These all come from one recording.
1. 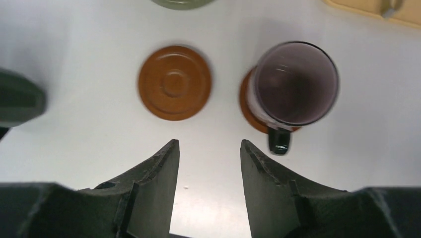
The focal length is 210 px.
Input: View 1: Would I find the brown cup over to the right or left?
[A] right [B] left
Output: [A]
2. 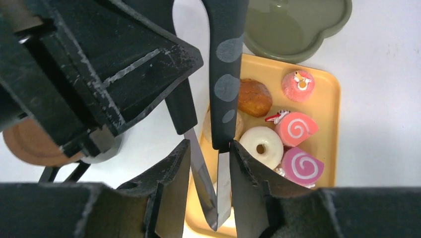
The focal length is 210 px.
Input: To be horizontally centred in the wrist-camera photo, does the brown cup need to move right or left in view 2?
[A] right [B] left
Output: [A]
